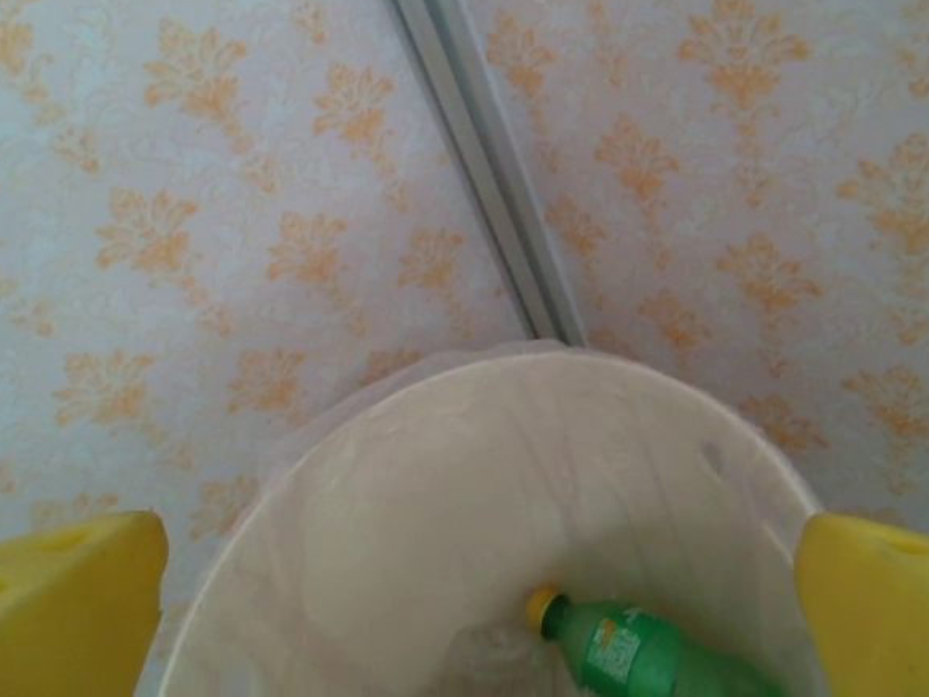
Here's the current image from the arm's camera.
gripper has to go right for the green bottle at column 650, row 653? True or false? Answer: true
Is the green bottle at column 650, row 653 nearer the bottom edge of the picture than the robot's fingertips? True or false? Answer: True.
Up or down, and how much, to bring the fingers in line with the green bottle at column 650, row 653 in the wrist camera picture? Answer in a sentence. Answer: In the gripper frame, the vertical correction needed to align with the green bottle at column 650, row 653 is 25.8cm down.
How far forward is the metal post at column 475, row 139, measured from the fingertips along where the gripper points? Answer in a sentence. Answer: Along the tool axis, the metal post at column 475, row 139 sits beyond the tool tip by 35.3cm.
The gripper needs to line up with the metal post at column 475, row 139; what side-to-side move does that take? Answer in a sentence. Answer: The left/right gap between the gripper fingers and the metal post at column 475, row 139 measures 0.4cm left.
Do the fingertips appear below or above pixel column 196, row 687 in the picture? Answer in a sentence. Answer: The fingertips appear above pixel column 196, row 687 in the picture.
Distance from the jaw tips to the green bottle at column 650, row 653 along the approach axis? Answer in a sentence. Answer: The forward offset of the green bottle at column 650, row 653 from the gripper's fingertips along the gripper's axis is 16.3cm.
